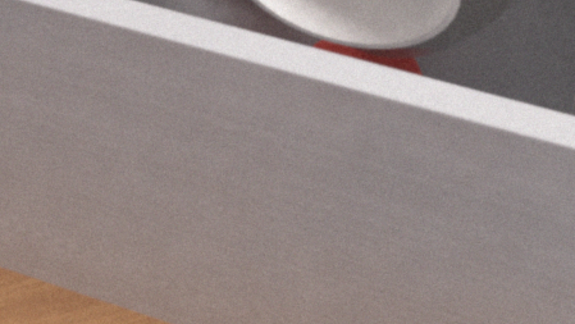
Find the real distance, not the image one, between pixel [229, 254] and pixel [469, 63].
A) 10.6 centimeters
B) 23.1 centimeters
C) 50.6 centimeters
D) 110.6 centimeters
B
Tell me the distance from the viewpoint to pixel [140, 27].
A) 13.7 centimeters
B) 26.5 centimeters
B
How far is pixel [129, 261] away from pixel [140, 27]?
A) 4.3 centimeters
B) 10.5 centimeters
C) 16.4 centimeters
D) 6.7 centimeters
C
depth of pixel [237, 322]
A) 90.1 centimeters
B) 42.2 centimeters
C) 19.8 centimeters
B
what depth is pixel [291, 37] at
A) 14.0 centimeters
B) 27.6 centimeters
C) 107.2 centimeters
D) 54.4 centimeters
D
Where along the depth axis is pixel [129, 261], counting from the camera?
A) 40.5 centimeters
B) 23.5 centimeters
A
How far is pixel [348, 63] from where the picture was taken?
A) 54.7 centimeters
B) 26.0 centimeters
B
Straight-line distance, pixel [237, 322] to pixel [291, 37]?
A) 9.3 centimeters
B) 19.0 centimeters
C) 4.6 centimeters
B
